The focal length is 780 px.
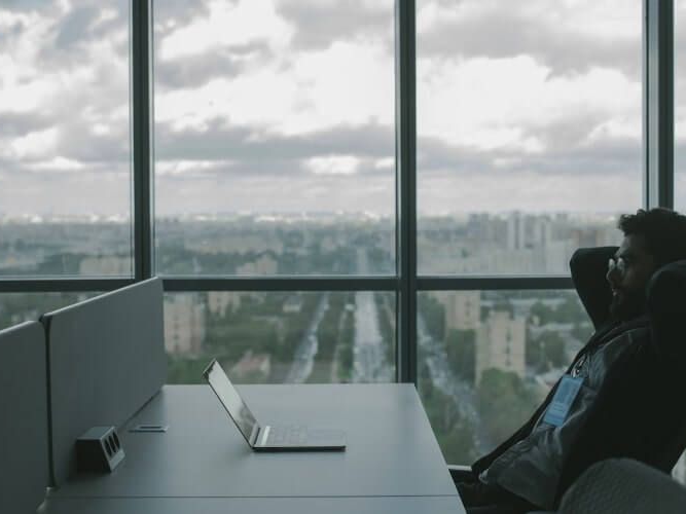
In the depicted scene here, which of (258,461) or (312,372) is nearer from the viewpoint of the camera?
(258,461)

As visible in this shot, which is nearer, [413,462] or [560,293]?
[413,462]

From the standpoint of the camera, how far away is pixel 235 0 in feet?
12.2

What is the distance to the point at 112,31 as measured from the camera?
3.72 meters

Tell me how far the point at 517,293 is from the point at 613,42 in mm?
1309

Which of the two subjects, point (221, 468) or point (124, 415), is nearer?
point (221, 468)

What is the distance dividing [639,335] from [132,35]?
8.98ft

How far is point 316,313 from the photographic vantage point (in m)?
3.72

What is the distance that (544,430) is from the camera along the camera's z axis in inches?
85.6

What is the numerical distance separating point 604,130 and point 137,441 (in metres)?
2.70

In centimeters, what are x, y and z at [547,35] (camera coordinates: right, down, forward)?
(99, -107, 373)

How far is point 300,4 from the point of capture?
372 cm

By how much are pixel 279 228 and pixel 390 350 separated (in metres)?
0.79

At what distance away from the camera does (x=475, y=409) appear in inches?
147

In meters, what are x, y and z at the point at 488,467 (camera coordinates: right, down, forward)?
(0.43, 0.63, 2.31)

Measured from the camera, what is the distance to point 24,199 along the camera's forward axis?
12.4ft

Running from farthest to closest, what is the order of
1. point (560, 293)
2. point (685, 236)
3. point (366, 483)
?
point (560, 293) > point (685, 236) > point (366, 483)

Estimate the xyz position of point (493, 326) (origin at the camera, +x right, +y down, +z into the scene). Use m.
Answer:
(0.72, 0.33, 3.70)

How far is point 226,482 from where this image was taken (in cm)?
179

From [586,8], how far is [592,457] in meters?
2.54

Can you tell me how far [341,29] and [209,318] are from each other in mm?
1511

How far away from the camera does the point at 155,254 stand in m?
3.74

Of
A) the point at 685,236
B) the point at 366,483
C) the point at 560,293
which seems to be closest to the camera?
the point at 366,483
